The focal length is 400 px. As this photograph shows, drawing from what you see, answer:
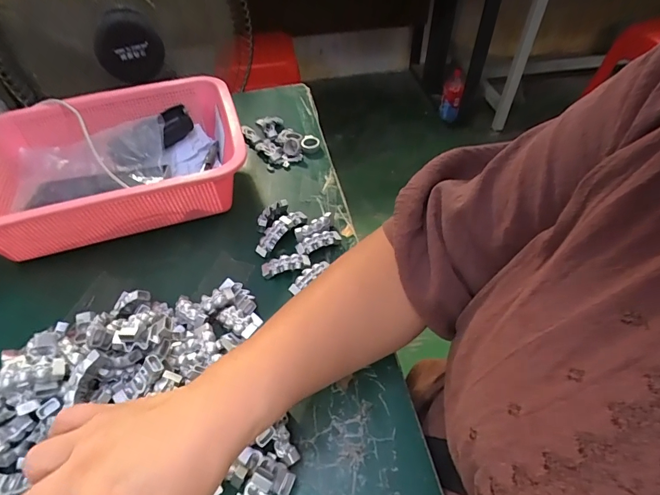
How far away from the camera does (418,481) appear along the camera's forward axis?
280 millimetres

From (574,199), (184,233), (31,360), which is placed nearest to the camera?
(574,199)

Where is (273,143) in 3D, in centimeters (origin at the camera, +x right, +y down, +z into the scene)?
(-7.8, -14.1, 54.1)

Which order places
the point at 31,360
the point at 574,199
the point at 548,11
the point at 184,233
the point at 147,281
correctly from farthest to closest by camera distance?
the point at 548,11 → the point at 184,233 → the point at 147,281 → the point at 31,360 → the point at 574,199

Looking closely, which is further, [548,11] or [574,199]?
[548,11]

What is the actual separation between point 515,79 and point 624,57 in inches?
18.23

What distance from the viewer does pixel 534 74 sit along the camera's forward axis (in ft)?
6.43

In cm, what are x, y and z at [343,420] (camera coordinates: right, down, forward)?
(1.0, 13.3, 30.7)

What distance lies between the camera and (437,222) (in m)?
0.29

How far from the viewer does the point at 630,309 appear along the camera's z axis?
0.571 feet

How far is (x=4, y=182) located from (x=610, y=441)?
0.60 m

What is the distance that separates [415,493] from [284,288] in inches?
7.99

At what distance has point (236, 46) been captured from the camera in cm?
70.3

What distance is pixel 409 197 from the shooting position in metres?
0.30

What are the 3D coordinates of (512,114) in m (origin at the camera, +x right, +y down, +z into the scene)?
(0.850, -0.619, 1.892)

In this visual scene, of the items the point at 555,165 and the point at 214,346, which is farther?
the point at 214,346

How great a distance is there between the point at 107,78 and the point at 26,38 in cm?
11.0

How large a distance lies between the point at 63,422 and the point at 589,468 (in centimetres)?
27.7

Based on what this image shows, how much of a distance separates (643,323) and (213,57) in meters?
0.76

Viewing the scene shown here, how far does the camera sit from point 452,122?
185.0 centimetres

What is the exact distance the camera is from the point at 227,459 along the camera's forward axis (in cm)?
22.2

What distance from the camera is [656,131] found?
175 millimetres

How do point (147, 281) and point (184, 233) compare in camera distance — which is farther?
point (184, 233)
